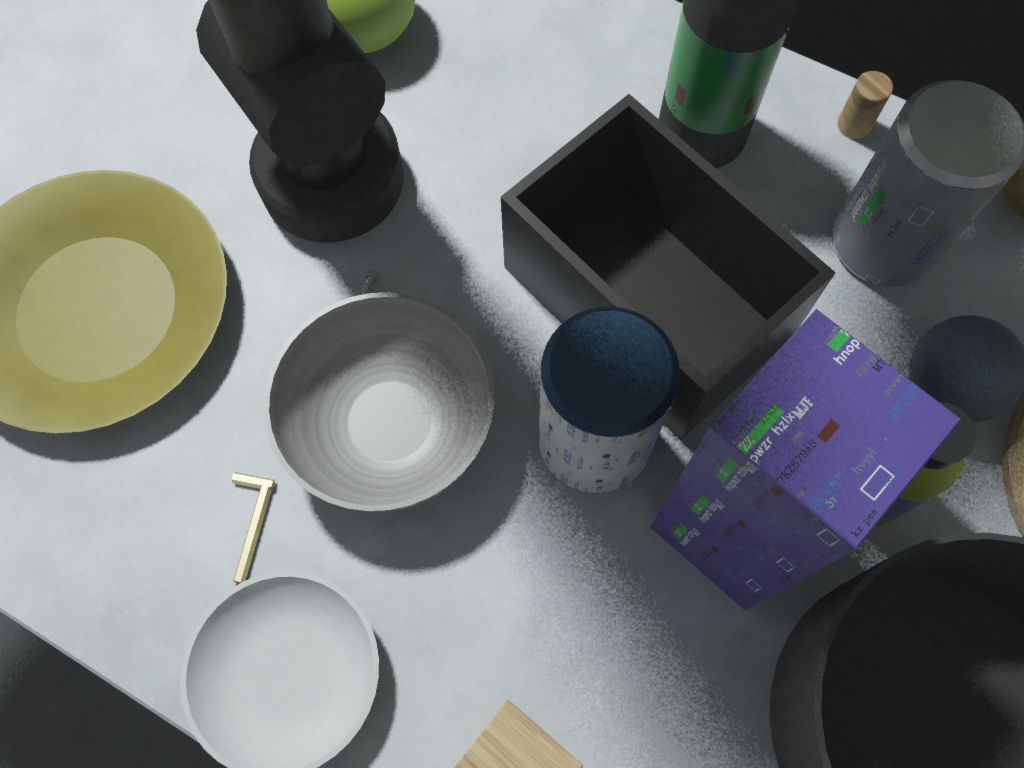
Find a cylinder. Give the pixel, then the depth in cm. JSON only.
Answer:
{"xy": [865, 104], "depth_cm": 59.8}

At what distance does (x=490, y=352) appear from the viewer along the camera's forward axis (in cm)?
58.4

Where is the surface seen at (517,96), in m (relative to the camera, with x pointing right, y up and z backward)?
(0.004, 0.195, -0.647)

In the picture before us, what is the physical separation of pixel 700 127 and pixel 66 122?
1.388 ft

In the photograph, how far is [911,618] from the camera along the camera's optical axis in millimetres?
522

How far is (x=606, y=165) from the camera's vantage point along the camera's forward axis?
58.3 cm

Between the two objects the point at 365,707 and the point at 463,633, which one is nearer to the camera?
the point at 365,707

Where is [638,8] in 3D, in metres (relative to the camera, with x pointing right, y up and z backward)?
(0.089, 0.264, -0.671)

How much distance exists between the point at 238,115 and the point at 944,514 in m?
0.51

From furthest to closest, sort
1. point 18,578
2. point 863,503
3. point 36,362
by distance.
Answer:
point 36,362
point 18,578
point 863,503

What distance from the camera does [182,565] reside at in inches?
21.38

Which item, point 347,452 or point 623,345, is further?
point 347,452

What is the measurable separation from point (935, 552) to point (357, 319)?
0.34m

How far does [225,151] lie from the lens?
63.7 centimetres

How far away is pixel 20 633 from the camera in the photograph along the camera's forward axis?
4.473 feet

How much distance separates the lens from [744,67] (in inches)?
20.82

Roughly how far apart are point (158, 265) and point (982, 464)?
0.52 m

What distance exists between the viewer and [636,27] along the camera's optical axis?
2.182ft
